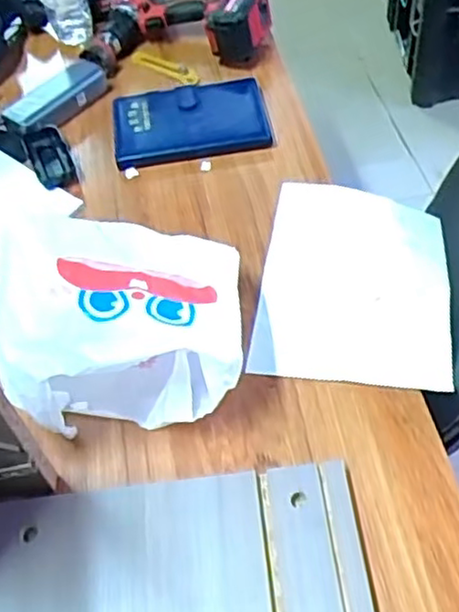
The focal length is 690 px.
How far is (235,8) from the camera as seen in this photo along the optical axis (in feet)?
3.233

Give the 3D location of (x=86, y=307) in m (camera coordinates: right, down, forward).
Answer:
(-0.127, 0.002, 0.611)

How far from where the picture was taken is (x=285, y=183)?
87.1 centimetres

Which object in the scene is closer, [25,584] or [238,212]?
[25,584]

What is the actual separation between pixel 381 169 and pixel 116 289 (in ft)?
4.836

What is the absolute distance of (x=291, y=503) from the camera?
61.0 cm

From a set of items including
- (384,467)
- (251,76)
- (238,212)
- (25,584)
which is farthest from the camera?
(251,76)

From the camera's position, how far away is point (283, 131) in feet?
3.087

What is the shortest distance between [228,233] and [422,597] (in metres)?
0.457

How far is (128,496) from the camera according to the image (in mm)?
622

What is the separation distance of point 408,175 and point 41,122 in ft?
4.188

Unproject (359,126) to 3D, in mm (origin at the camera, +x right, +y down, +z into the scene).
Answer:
(368, -510, 1958)

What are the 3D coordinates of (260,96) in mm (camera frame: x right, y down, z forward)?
(44, -297, 979)

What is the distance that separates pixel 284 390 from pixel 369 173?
4.517 ft

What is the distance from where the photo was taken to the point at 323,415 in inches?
26.59

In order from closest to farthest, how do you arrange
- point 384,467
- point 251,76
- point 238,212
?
1. point 384,467
2. point 238,212
3. point 251,76

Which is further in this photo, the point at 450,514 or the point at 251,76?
the point at 251,76

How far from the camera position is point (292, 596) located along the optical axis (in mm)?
563

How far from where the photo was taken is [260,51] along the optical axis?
3.429 ft

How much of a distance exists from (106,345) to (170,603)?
221 mm

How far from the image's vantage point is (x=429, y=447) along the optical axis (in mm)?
640

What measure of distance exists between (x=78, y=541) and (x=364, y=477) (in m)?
0.263

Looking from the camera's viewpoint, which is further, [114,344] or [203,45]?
[203,45]
